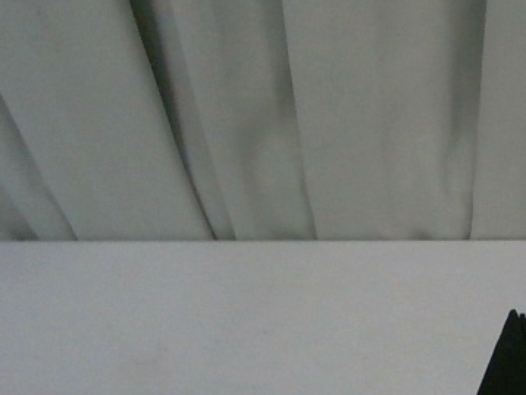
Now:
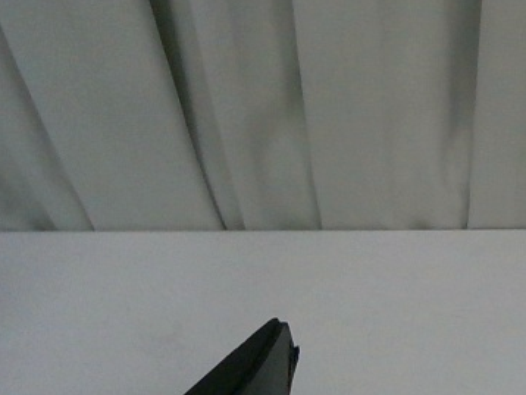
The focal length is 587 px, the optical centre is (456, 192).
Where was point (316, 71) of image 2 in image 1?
[308, 75]
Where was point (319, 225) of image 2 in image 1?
[313, 235]
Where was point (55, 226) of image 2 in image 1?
[35, 236]
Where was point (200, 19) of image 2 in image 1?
[182, 20]
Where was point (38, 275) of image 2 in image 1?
[17, 289]
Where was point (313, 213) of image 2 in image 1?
[307, 223]
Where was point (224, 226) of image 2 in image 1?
[213, 236]
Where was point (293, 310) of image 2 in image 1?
[284, 328]
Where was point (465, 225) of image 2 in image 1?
[467, 235]
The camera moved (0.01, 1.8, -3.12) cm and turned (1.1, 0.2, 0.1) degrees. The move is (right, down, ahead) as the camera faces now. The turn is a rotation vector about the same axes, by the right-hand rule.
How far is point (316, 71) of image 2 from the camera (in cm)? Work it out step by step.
Same point in image 1: (308, 75)
Lens distortion: small
Corrected for the turn = (308, 75) rotated by (-1.1, -0.2, -0.1) degrees = (306, 87)
Shift in y = 87 - 71 = 16 px
Pixels from centre = 87 - 192 = -105 px
Depth = (focal length * move down - pixels from centre * move ahead) / shift = (587 * 1.8 - (-105) * (-3.12)) / 16 = (1056.6 - 327.6) / 16 = 729 / 16 = 45.6 cm
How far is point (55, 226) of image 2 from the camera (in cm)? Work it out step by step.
Same point in image 1: (35, 236)
Lens distortion: too large to triangulate
Estimated depth: about 57.6 cm
